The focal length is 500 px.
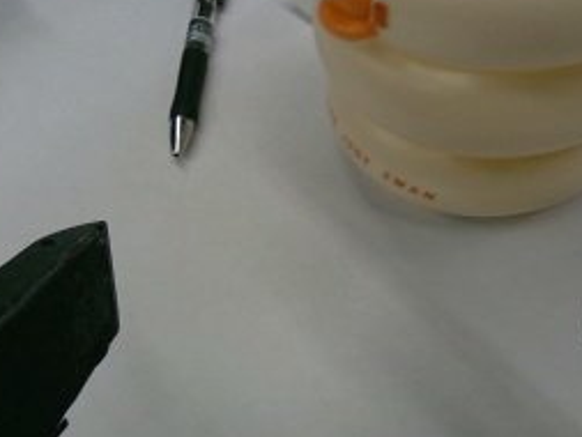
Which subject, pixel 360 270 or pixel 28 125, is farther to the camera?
pixel 28 125

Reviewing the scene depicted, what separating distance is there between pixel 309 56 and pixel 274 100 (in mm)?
27

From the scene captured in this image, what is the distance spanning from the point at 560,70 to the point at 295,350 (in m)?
0.11

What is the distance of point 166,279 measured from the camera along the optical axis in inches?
6.98

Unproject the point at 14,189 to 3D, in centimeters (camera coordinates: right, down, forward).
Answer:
(-11.6, -1.2, 21.2)

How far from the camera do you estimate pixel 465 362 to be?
0.477 feet

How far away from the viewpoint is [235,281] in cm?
17.2

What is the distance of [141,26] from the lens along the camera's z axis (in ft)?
0.82

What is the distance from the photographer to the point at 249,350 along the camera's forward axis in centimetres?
15.9

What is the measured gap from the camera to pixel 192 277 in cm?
17.6

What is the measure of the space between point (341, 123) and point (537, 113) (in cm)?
6.4

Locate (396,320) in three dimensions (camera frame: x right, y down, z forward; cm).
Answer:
(3.3, 3.2, 15.5)

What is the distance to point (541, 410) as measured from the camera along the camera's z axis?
0.14m

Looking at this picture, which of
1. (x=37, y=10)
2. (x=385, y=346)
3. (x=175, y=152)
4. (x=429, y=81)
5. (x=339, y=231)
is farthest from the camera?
(x=37, y=10)

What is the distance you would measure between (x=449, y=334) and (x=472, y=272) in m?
0.02

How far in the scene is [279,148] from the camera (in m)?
0.20

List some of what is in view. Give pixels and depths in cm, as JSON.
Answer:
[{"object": "cup", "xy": [509, 67], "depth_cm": 10.3}]
